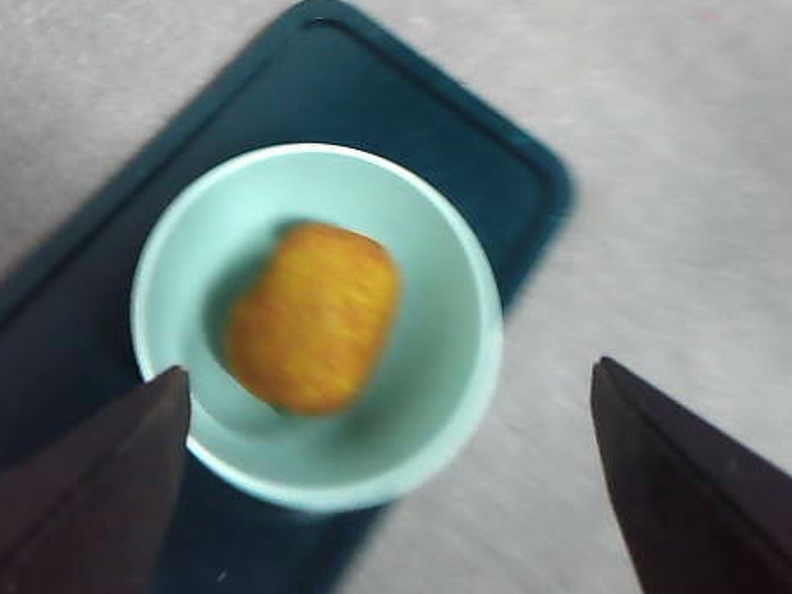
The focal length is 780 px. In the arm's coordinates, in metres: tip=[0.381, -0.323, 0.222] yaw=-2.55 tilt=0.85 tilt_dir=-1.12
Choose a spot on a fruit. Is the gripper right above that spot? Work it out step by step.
Fruit: pixel (314, 318)
Spot straight below the gripper: (331, 497)
Error right in the picture ≈ -0.008 m
Error up in the picture ≈ 0.058 m
Picture right, in the arm's axes = (cos(yaw), sin(yaw)) = (cos(-2.55), sin(-2.55)) = (-0.830, -0.558)
Picture up, in the arm's axes = (-sin(yaw), cos(yaw)) = (0.558, -0.830)
Move = error right × picture right + error up × picture up = -0.008 × (-0.830, -0.558) + 0.058 × (0.558, -0.830) = (0.039, -0.044) m
Goal = tip + move = (0.381, -0.323) + (0.039, -0.044) = (0.420, -0.367) m
Distance to move = √(0.039² + (-0.044)²) = 0.059 m
Lined up (within 0.02 m)? 0.059 ≥ 0.02, so no
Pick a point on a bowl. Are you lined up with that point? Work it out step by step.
Bowl: pixel (459, 377)
Spot straight below the gripper: (331, 497)
Error right in the picture ≈ 0.045 m
Error up in the picture ≈ 0.040 m
Picture right, in the arm's axes = (cos(yaw), sin(yaw)) = (cos(-2.55), sin(-2.55)) = (-0.830, -0.558)
Picture up, in the arm's axes = (-sin(yaw), cos(yaw)) = (0.558, -0.830)
Move = error right × picture right + error up × picture up = 0.045 × (-0.830, -0.558) + 0.040 × (0.558, -0.830) = (-0.015, -0.058) m
Goal = tip + move = (0.381, -0.323) + (-0.015, -0.058) = (0.366, -0.381) m
Distance to move = √((-0.015)² + (-0.058)²) = 0.060 m
Lined up (within 0.02 m)? 0.060 ≥ 0.02, so no
